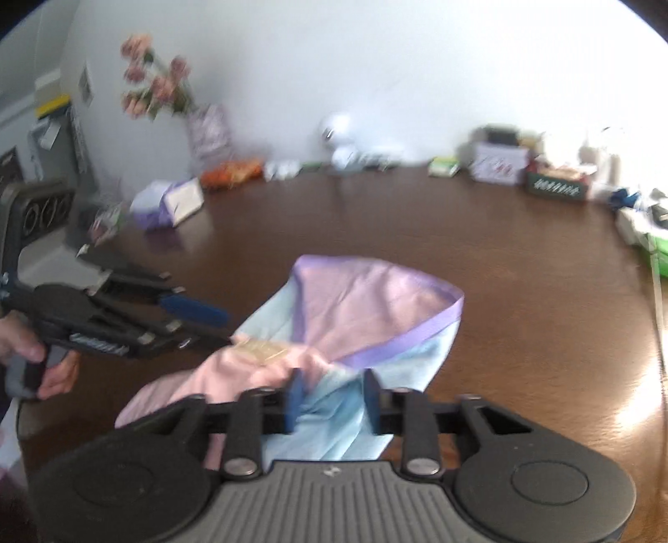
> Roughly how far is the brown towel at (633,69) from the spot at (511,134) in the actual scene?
not visible
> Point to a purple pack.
(167,203)
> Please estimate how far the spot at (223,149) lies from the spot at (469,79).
roughly 734 mm
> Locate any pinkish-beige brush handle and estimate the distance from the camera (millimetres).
no pinkish-beige brush handle visible
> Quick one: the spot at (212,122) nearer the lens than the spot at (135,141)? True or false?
true
